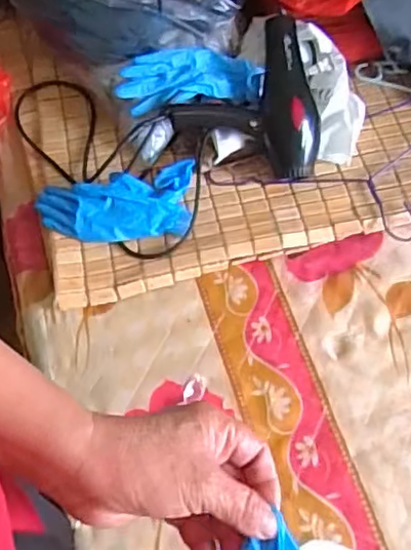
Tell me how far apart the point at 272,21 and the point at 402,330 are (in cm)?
47.1

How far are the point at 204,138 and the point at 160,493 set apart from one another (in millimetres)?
631

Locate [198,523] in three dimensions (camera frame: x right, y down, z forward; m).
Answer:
(-0.005, 0.144, 0.376)

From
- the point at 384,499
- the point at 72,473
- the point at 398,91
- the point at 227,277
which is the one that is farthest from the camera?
the point at 398,91

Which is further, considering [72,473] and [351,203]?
[351,203]

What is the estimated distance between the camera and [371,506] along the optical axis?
0.740 m

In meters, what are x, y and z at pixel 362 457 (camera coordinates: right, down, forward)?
(0.186, 0.214, 0.763)

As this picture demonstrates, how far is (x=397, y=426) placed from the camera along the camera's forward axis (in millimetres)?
776

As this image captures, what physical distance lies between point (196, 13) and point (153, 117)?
0.169m

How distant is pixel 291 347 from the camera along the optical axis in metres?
0.814

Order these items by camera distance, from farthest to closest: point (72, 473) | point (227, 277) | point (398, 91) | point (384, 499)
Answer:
point (398, 91)
point (227, 277)
point (384, 499)
point (72, 473)

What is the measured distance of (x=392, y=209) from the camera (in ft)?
2.870

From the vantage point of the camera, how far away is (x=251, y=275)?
84.1 cm

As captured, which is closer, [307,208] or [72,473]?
[72,473]

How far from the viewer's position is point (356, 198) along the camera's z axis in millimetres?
878

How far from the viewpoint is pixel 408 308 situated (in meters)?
0.834

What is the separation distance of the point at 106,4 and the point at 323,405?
0.614m

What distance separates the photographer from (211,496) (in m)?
0.330

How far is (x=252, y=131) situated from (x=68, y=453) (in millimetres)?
658

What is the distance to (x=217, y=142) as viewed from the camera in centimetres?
86.7

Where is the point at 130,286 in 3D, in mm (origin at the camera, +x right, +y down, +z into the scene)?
(-101, 15, 831)

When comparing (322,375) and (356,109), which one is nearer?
(322,375)

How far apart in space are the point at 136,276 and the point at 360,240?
1.036ft
